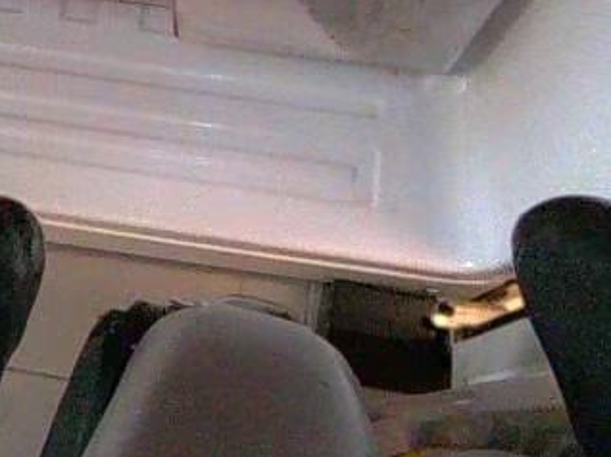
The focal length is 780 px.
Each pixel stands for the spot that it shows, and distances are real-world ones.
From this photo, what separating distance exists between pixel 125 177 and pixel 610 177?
247mm

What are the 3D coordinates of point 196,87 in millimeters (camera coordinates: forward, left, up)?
(446, 63, 82)

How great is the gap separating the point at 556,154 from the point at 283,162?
0.148m

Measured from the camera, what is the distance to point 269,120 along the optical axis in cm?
44.9

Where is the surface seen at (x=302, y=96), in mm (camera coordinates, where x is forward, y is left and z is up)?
(452, 1, 77)

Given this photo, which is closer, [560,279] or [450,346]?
[560,279]

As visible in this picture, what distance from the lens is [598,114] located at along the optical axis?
0.326 m

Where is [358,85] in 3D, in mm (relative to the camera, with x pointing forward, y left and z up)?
(456, -31, 84)

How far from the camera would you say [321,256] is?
1.452ft

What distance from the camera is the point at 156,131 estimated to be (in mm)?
440

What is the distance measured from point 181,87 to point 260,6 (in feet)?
0.241

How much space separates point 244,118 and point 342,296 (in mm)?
125

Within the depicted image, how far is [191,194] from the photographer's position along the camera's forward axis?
435mm

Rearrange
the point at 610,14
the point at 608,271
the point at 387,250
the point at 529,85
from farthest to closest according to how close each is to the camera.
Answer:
1. the point at 387,250
2. the point at 529,85
3. the point at 610,14
4. the point at 608,271

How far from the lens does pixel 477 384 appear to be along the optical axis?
1.469ft

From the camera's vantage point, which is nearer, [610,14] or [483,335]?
[610,14]

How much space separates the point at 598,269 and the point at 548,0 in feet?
0.998

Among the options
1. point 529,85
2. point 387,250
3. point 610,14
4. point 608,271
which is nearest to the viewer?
point 608,271

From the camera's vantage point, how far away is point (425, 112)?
45.8 centimetres

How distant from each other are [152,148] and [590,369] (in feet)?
1.211

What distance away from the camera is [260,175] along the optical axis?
1.451ft

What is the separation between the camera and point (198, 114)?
1.457ft

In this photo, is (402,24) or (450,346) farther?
(450,346)
